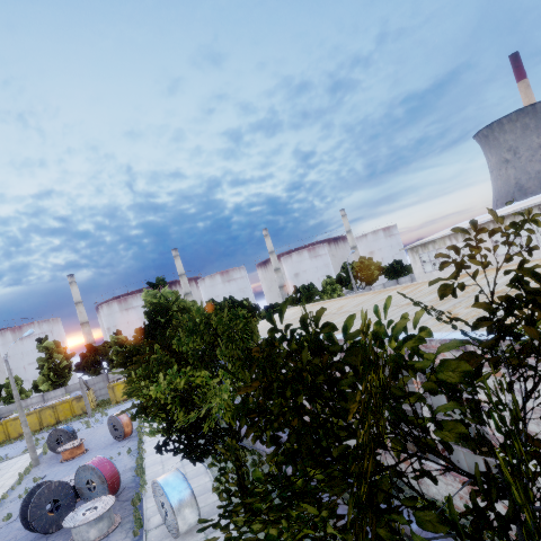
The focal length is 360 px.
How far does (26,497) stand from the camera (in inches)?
568

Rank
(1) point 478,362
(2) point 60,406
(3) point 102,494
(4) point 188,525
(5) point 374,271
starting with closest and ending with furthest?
(1) point 478,362 → (4) point 188,525 → (3) point 102,494 → (2) point 60,406 → (5) point 374,271

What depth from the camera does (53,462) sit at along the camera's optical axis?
25080mm

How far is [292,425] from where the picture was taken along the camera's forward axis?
276 cm

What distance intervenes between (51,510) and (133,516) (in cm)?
487

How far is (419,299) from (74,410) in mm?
43480

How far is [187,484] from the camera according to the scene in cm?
1190

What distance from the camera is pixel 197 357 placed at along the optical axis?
426 inches

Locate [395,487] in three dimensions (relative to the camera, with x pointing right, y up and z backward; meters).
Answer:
(0.91, -1.62, -2.61)

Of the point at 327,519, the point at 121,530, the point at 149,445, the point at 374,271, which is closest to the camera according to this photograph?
the point at 327,519

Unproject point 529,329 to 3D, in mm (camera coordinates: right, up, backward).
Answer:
(1985, -483, -2923)

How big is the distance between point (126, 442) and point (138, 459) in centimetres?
629

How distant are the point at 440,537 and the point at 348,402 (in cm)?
132

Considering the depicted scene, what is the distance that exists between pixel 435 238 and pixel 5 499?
39903 millimetres

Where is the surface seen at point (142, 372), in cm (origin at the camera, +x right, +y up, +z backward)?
(-396, -320, -1061)

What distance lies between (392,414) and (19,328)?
87993 mm

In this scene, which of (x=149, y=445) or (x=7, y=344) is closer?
(x=149, y=445)

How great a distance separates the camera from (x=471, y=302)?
10606mm

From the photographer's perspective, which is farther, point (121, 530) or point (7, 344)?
point (7, 344)

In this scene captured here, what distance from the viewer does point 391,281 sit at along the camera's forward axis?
69.4 m

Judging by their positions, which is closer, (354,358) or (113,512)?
(354,358)

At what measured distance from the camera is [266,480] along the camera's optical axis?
2.51 m

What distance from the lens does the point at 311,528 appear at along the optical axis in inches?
147
